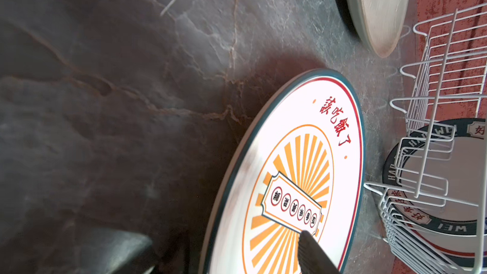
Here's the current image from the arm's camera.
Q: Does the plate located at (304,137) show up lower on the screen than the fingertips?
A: no
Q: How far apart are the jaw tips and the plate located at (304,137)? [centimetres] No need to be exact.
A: 9
